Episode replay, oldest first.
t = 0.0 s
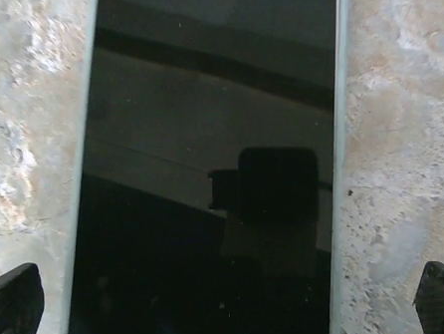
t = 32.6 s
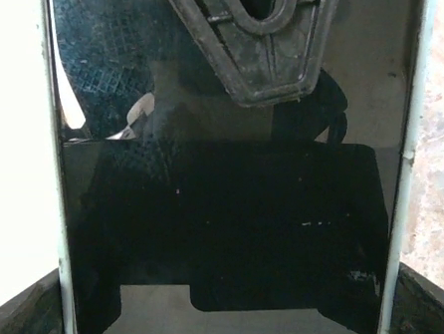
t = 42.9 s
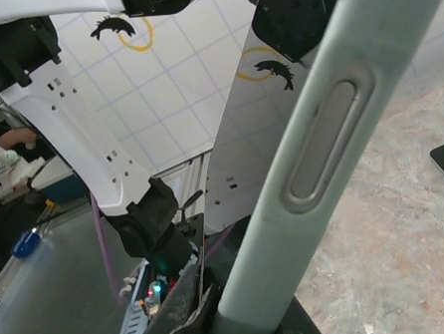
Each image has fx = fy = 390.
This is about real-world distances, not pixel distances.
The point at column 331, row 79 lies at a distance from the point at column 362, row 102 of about 0.005 m.
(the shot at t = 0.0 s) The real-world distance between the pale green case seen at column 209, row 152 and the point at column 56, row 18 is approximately 0.071 m.
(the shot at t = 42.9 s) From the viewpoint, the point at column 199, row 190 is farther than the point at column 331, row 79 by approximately 0.696 m.
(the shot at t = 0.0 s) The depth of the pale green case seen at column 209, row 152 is 0.108 m.
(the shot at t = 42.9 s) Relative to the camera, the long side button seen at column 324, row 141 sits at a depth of 0.052 m.
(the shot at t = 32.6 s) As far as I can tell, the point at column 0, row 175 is 0.221 m from the camera.
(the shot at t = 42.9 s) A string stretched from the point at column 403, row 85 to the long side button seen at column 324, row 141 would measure 0.697 m.
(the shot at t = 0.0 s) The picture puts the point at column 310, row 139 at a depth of 0.105 m.
